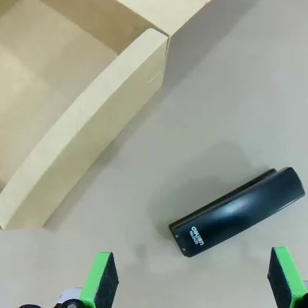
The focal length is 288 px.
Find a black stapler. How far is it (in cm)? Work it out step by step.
Position in the image: (239, 212)
Opposite edges: (176, 244), (298, 177)
Size in the image = √((298 - 176)² + (244 - 177)²) = 139 px
Real size ≈ 11.4 cm
Distance = focal length · real size / size in the image = 288 · 11.4 / 139 = 23.6 cm
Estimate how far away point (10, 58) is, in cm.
25.7
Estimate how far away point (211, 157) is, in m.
0.274
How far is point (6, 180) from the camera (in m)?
0.240
